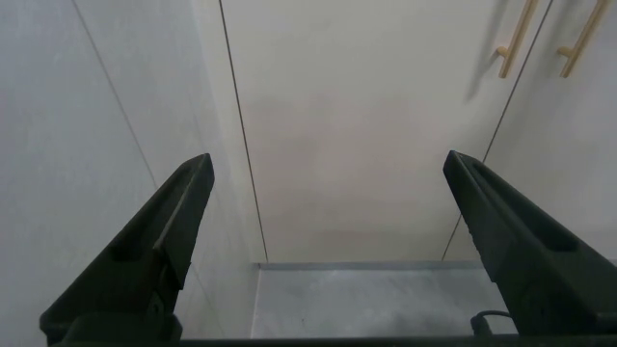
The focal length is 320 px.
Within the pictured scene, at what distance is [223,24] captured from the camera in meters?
0.353

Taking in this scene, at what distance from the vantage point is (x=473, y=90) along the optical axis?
424 mm

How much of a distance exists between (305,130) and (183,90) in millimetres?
187

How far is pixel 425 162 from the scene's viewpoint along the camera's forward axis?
19.81 inches

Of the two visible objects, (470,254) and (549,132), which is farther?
(470,254)

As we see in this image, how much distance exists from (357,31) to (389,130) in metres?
0.153

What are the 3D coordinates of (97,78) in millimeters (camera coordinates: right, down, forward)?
(-126, -60, 188)

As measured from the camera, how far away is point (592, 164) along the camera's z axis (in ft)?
1.703

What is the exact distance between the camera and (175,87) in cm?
29.4

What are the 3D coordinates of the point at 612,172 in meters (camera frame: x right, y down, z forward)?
(0.521, -0.011, 0.532)

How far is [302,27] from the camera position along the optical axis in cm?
35.9

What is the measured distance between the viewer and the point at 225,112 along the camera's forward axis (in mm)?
427

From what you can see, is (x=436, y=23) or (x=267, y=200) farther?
(x=267, y=200)

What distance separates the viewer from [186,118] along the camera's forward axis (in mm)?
319

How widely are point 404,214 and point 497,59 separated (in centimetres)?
29.5

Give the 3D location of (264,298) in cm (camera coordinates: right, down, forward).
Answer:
(-9.8, 27.5, 72.3)

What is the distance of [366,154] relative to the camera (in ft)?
1.599

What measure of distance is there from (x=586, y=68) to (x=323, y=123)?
353 millimetres

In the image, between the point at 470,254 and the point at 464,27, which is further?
the point at 470,254

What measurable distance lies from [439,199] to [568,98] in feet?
0.768

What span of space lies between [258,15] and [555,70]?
387 millimetres
